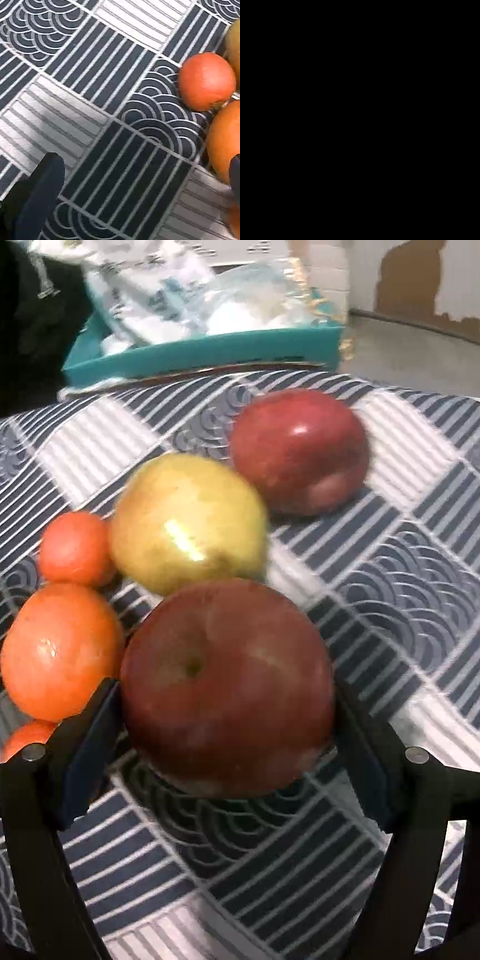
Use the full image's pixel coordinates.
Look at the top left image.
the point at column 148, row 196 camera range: 7 inches
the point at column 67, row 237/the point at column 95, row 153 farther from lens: the point at column 95, row 153
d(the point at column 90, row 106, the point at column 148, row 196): 3 inches
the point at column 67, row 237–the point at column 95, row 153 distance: 3 inches
